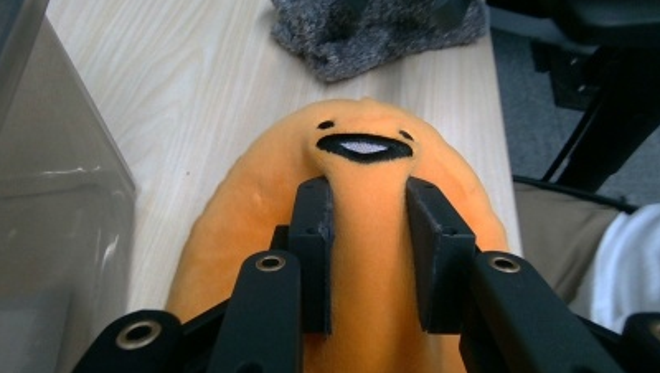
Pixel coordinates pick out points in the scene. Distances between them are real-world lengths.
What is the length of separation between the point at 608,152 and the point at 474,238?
489 mm

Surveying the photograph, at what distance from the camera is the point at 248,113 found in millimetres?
250

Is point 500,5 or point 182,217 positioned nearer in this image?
point 182,217

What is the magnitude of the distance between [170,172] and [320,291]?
17.6 centimetres

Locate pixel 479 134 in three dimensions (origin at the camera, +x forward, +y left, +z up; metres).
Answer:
(0.252, -0.106, 0.037)

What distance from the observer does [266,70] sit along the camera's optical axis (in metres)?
0.27

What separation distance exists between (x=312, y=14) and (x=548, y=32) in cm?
143.3

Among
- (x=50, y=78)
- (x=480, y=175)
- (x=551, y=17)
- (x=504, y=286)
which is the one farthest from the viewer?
(x=551, y=17)

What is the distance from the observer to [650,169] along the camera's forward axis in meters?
1.05

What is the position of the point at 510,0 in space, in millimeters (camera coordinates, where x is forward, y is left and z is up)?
(1147, -589, 606)

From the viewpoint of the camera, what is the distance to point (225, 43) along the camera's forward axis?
0.29 metres

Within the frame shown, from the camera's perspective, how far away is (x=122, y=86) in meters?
0.26

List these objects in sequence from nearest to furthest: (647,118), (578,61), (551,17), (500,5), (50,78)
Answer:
(50,78) → (551,17) → (647,118) → (500,5) → (578,61)

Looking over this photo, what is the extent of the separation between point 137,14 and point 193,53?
0.07 metres

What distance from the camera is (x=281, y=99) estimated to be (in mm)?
259

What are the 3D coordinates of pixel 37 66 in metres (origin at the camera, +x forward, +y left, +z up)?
(0.125, 0.102, 0.042)

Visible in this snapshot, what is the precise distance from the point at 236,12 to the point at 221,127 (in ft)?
0.42

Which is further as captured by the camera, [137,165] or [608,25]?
[608,25]

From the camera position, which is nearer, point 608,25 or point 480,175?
point 480,175

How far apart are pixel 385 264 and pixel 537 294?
0.118 feet

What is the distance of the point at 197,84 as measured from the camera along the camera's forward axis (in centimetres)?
26.1

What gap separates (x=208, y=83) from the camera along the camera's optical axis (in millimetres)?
263

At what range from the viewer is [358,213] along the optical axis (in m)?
0.09
